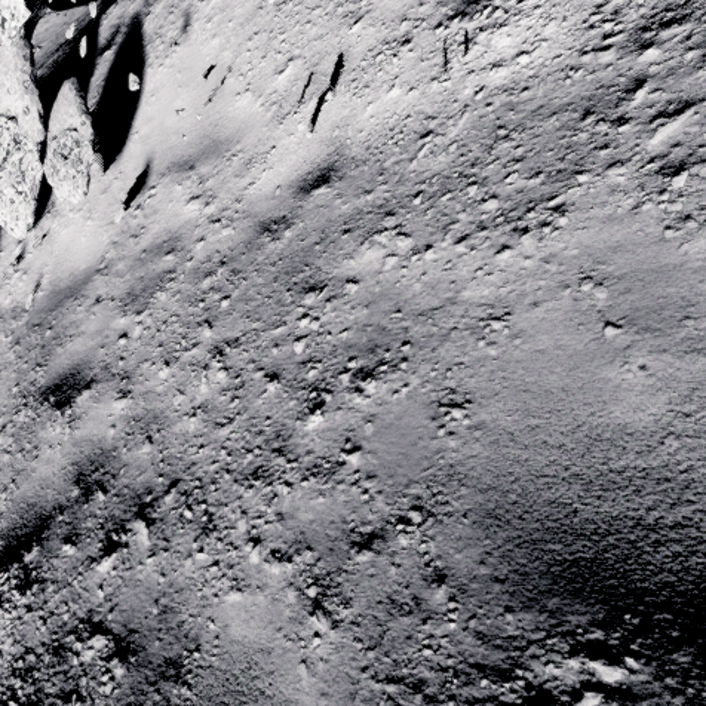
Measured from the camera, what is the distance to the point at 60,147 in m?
3.99

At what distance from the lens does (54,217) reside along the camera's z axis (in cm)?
479

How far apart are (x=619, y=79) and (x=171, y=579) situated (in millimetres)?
2870

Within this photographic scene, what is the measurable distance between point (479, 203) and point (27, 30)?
522 centimetres

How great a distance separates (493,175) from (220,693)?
2362 mm

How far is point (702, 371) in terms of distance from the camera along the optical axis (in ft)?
4.47

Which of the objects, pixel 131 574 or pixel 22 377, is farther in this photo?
pixel 22 377

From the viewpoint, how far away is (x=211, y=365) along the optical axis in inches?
102

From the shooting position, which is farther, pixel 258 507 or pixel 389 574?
pixel 258 507

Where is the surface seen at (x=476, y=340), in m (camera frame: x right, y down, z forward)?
(0.47, -0.04, 1.80)

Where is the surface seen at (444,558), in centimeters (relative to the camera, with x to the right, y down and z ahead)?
(29, 66, 149)

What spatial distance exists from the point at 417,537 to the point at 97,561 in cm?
175

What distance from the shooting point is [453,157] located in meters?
2.35

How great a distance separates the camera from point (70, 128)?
4.00 metres

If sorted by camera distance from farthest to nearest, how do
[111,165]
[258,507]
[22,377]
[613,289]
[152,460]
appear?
[111,165] > [22,377] > [152,460] > [258,507] > [613,289]

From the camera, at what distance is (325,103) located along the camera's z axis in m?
3.07

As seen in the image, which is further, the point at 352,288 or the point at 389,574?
the point at 352,288

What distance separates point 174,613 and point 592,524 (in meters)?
1.68

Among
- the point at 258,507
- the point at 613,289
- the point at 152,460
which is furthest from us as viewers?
the point at 152,460

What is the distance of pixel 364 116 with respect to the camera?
2849 mm

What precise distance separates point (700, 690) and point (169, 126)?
465cm

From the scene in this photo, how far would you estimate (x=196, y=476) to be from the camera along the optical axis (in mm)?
2258

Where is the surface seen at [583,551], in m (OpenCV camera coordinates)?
(0.65, 0.56, 1.30)
